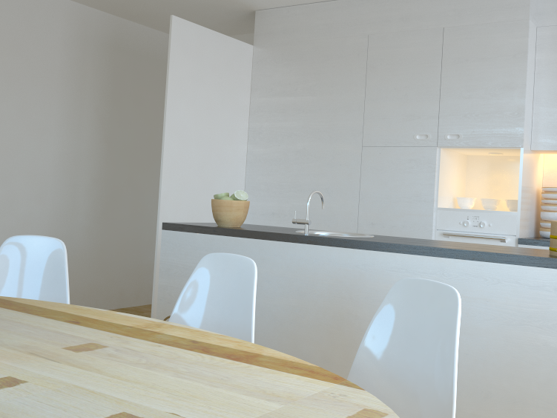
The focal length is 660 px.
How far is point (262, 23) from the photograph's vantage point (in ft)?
18.0

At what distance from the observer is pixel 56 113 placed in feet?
18.5

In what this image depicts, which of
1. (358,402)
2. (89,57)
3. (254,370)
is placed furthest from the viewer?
(89,57)

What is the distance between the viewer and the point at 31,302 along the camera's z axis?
86.8 inches

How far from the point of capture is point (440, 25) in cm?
458

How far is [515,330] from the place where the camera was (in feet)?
8.19

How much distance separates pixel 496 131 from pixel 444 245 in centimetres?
177

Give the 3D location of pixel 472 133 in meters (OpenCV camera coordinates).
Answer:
(1.33, -0.52, 4.43)

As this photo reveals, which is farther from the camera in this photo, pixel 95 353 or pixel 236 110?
pixel 236 110

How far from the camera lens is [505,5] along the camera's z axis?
4311 millimetres

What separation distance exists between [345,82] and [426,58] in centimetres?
67

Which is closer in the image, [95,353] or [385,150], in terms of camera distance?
[95,353]

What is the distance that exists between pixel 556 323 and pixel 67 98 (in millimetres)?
4563

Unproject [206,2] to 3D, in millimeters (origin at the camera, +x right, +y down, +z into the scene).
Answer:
(-594, -1708, 5425)

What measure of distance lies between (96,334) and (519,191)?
3.27 m

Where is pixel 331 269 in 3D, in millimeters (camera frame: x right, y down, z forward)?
(243, 275, 2975)

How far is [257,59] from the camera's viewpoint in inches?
217

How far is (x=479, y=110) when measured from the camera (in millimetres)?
4405

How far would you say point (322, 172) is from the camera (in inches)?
202

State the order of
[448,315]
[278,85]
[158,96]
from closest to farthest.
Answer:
[448,315], [278,85], [158,96]

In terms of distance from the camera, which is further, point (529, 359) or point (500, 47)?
point (500, 47)

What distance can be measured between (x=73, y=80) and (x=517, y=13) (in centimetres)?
368

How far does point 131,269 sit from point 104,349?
4.91 m
